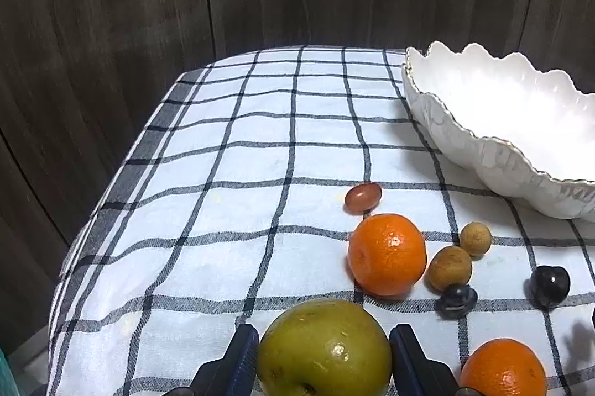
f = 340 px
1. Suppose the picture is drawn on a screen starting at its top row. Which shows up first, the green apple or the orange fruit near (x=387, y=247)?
the orange fruit
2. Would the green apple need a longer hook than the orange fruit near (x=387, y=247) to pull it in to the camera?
no
